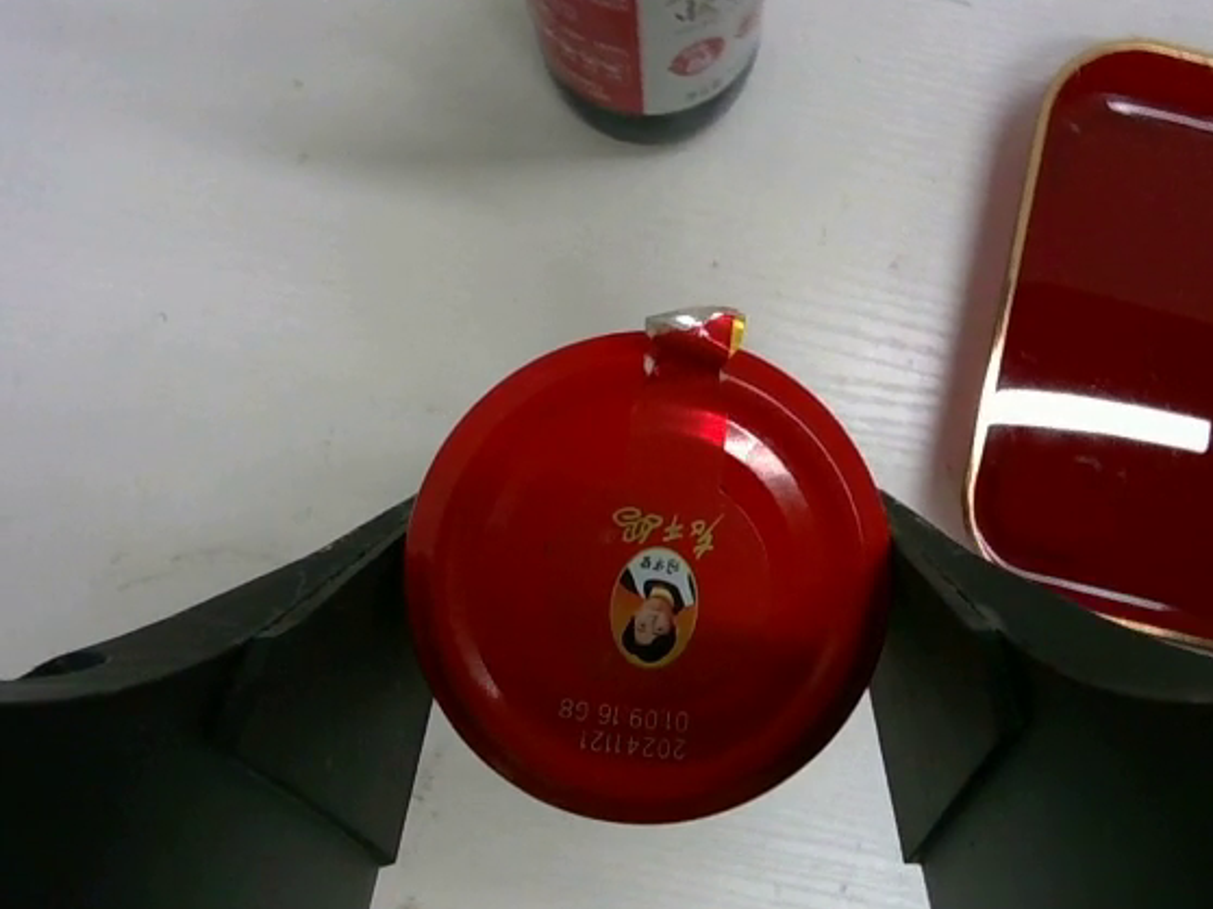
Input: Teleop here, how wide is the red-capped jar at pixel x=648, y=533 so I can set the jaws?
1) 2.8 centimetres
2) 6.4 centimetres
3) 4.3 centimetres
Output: 2
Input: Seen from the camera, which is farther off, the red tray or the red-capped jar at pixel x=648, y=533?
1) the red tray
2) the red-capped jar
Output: 1
